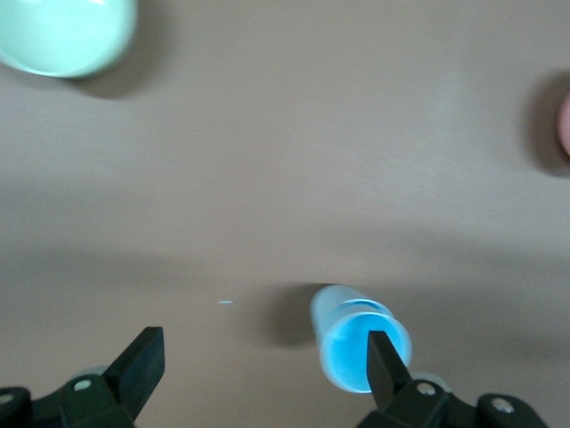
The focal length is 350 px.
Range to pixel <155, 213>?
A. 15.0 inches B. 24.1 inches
A.
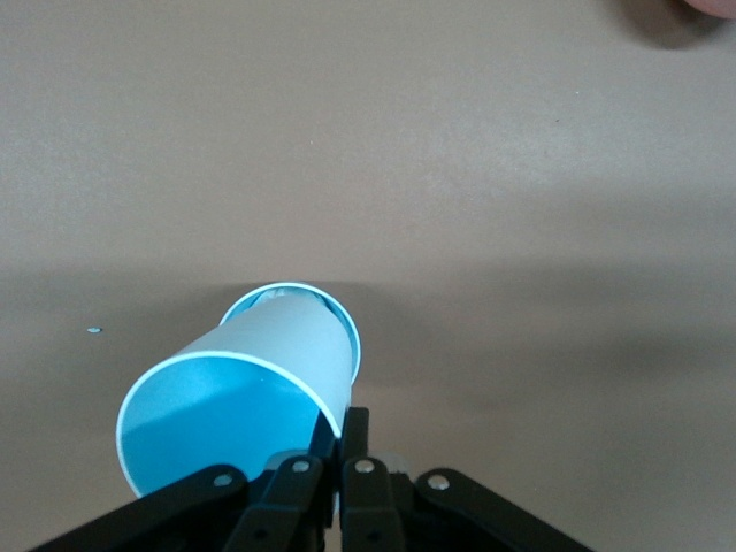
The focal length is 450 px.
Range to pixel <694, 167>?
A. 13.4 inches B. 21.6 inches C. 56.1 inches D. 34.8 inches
A.
